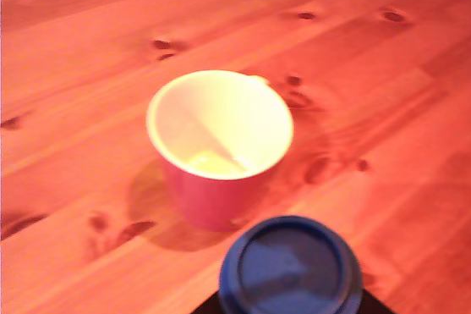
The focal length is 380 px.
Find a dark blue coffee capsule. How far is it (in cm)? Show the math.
Location: (290, 278)
Opposite edges: (219, 283), (361, 283)
Apparent span = 361 - 219 = 142 px
Actual span ~ 3.5 cm
Distance from the camera = focal length * actual span / apparent span = 380 * 3.5 / 142 = 9.4 cm
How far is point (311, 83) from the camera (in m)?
0.37
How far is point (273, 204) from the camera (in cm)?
29.1
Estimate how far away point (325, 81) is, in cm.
37.4
